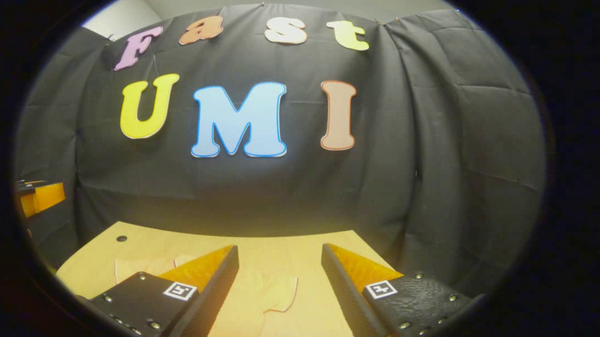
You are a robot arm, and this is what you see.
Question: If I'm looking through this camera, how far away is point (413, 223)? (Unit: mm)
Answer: 719

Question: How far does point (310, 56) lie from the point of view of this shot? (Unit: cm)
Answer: 75.8

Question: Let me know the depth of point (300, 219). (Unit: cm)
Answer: 76.7

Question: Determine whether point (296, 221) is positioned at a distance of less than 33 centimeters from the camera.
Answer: no

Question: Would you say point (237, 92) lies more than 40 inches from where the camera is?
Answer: no

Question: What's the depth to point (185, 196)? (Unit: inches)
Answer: 25.5

